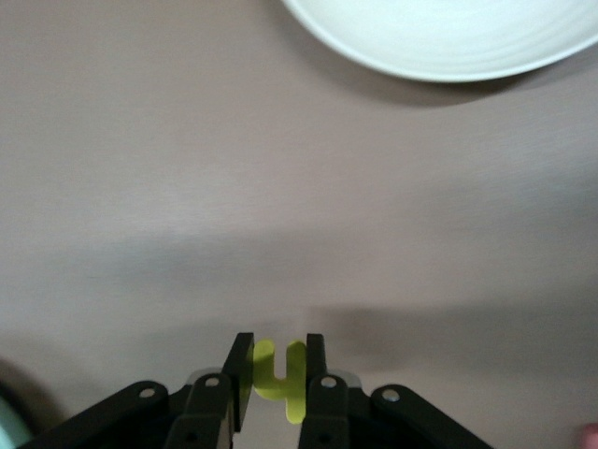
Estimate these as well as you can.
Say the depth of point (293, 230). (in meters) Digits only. 0.206
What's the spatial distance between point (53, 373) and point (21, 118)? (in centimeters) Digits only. 17.3
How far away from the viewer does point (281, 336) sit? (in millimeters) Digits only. 210
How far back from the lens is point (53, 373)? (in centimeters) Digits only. 24.4
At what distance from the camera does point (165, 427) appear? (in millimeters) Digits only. 106
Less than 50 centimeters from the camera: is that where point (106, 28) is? yes
